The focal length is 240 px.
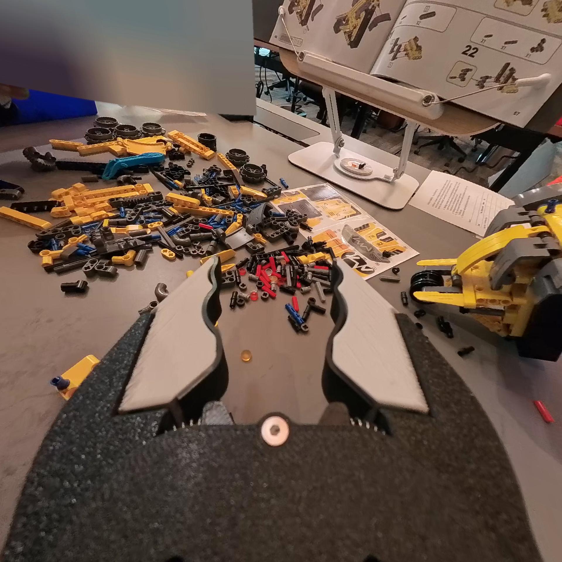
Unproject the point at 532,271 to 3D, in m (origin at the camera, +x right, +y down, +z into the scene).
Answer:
(0.196, -0.007, 0.183)

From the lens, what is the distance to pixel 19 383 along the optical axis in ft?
0.48

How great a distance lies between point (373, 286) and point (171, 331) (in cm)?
22.5

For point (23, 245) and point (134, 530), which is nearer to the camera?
point (134, 530)

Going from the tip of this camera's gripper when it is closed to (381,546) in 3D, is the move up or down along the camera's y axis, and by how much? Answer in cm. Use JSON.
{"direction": "down", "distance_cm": 5.7}

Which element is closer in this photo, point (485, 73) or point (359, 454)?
point (359, 454)

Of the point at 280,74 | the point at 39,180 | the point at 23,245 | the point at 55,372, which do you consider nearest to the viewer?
the point at 55,372

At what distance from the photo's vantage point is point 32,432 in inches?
5.27

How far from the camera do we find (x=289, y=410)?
164 mm

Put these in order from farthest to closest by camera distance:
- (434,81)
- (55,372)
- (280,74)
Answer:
1. (280,74)
2. (434,81)
3. (55,372)

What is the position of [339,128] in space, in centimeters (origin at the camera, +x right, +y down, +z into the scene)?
(11.1, -29.1, 45.1)

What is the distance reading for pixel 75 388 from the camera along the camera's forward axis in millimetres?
139

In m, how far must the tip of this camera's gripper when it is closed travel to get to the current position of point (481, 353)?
0.22

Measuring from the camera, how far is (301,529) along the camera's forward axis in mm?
39

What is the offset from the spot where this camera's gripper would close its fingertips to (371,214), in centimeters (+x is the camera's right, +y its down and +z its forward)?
(13.9, -8.8, 20.7)

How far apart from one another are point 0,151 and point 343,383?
49.0 centimetres

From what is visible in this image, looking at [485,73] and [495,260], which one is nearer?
[495,260]

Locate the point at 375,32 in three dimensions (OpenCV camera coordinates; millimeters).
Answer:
(113, -296, 280)

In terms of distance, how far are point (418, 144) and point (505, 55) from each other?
3786mm

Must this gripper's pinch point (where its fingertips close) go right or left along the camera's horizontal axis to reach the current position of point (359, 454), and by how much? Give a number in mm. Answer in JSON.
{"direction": "right", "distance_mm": 16}

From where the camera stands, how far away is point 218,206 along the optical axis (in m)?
0.30

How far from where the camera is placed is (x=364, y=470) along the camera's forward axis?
0.05 metres

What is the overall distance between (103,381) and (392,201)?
0.43 m

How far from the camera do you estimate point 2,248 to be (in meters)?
0.21

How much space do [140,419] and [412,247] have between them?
13.63 inches

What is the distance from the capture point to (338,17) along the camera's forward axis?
301 millimetres

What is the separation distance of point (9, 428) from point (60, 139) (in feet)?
1.33
